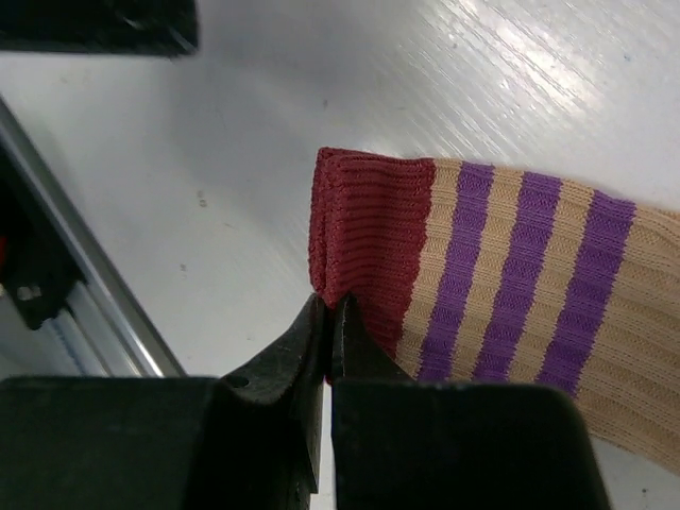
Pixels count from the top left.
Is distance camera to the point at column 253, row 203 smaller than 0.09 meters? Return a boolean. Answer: false
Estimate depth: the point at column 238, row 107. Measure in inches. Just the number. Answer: 7.6
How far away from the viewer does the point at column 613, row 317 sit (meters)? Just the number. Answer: 0.127
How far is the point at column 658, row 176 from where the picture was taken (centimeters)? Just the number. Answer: 12.5
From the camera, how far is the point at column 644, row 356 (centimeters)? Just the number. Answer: 12.5
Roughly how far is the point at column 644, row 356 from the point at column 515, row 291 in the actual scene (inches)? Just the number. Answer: 1.6
